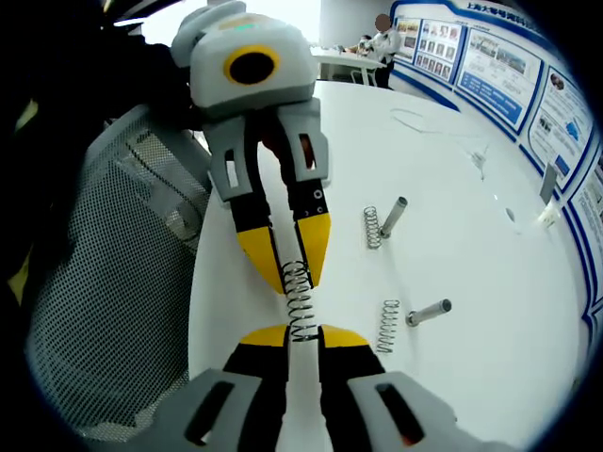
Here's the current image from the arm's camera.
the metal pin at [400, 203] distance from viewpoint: 0.175 m
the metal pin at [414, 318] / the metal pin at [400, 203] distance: 0.113 m
